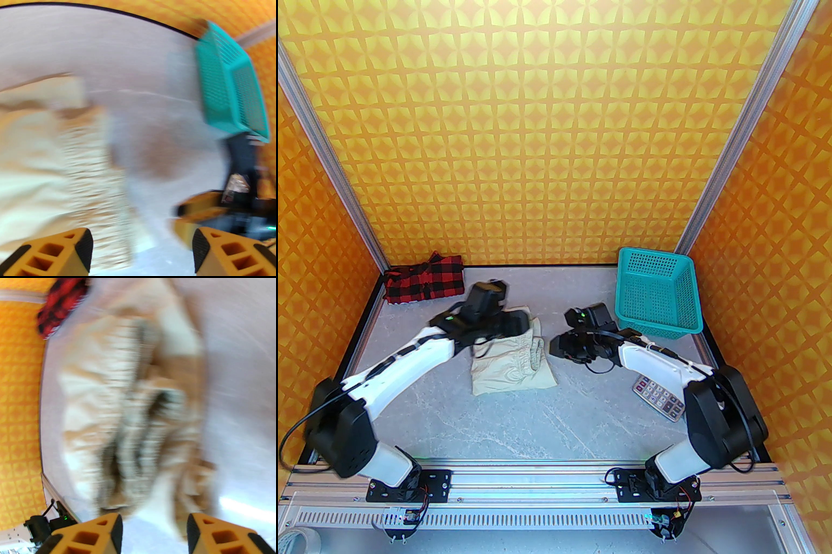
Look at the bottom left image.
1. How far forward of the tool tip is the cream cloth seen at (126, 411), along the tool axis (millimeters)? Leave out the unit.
75
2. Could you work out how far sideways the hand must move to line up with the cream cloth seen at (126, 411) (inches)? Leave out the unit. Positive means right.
-0.8
